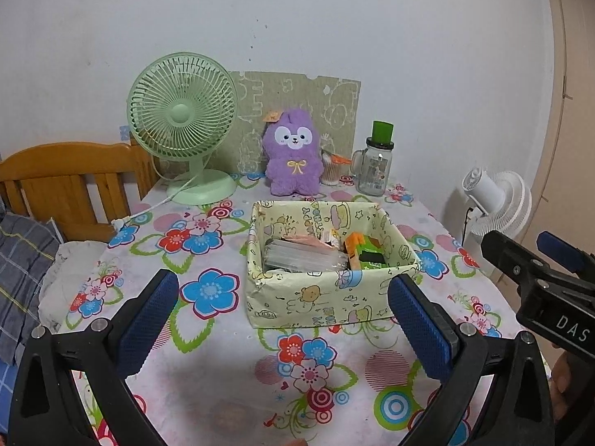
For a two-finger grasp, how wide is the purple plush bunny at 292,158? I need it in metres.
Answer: 0.132 metres
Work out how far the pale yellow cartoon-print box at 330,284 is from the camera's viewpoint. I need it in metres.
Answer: 0.235 metres
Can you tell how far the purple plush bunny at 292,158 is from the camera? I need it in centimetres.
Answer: 57.4 centimetres
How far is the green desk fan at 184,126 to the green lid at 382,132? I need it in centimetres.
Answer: 43.7 centimetres
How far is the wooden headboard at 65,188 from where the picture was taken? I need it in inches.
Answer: 24.7 inches
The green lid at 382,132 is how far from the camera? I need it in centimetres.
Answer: 55.3 centimetres
